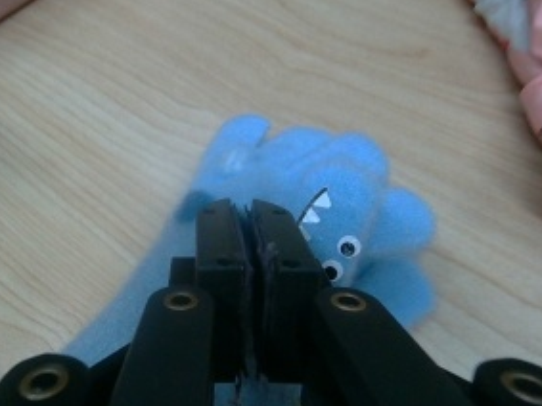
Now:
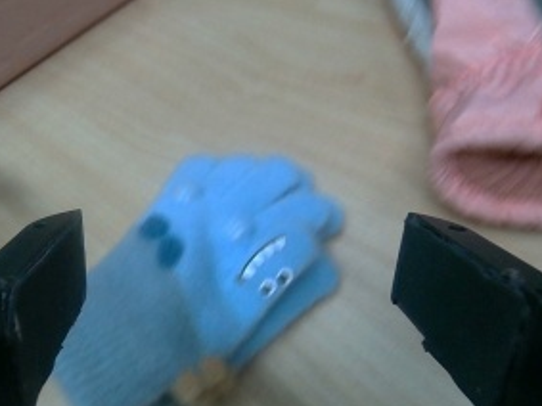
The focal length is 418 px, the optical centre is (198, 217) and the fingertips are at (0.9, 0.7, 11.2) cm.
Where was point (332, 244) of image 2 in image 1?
[422, 251]
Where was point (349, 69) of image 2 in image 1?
[407, 43]
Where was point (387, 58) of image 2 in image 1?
[452, 31]
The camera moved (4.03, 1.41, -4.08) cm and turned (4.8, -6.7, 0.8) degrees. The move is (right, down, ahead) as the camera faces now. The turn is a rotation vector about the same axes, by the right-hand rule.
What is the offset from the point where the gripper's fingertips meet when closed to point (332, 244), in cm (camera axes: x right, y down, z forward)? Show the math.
Match in image 1: (422, 251)
Lens distortion: small
Corrected for the turn = (422, 251) rotated by (-4.8, 6.7, -0.8) degrees = (493, 287)
Disparity in x = 493 − 332 = 161 px
Pixels from centre = 493 − 198 = 295 px
Depth = (focal length × move right − pixels from centre × move ahead) / disparity = (418 × 4.03 − 295 × (-4.08)) / 161 = (1684.54 − (-1203.6)) / 161 = 2888.14 / 161 = 17.9 cm
Right of the camera = (x − centre x) × depth / focal length = (332 − 198) × 17.9 / 418 = 5.7 cm
Down from the camera = (y − centre y) × depth / focal length = (244 − 217) × 17.9 / 418 = 1.2 cm
From the fingertips = (right, down, depth) − fingertips = (5.7, 1.2, 17.9) − (0.9, 0.7, 11.2) = (4.8, 0.5, 6.7) cm
Is that point where the fingertips would close? no
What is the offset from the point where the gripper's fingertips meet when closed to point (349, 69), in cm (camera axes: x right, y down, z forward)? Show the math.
Match in image 1: (407, 43)
Lens distortion: small
Corrected for the turn = (407, 43) rotated by (-4.8, 6.7, -0.8) degrees = (462, 69)
Disparity in x = 462 − 349 = 113 px
Pixels from centre = 462 − 198 = 264 px
Depth = (focal length × move right − pixels from centre × move ahead) / disparity = (418 × 4.03 − 264 × (-4.08)) / 113 = (1684.54 − (-1077.12)) / 113 = 2761.66 / 113 = 24.4 cm
Right of the camera = (x − centre x) × depth / focal length = (349 − 198) × 24.4 / 418 = 8.8 cm
Down from the camera = (y − centre y) × depth / focal length = (69 − 217) × 24.4 / 418 = -8.6 cm
From the fingertips = (right, down, depth) − fingertips = (8.8, -8.6, 24.4) − (0.9, 0.7, 11.2) = (7.9, -9.3, 13.2) cm
Is that point where the fingertips would close? no
